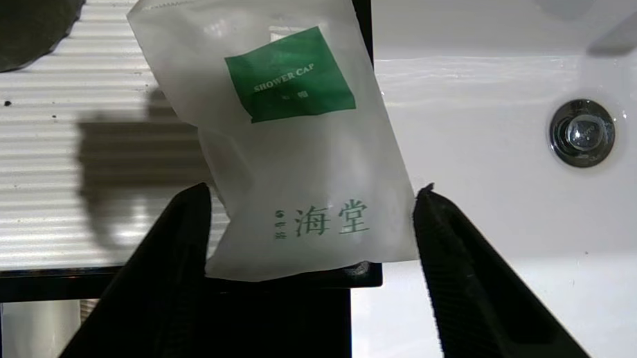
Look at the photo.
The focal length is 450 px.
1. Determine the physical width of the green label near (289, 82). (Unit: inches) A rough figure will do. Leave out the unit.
1
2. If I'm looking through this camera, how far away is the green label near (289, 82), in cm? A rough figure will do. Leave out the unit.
12
